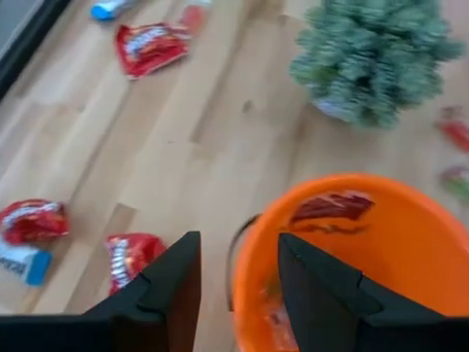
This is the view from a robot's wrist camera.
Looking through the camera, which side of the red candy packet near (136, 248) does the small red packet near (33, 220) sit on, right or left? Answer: left
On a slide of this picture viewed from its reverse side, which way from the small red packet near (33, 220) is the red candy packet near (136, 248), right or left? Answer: left
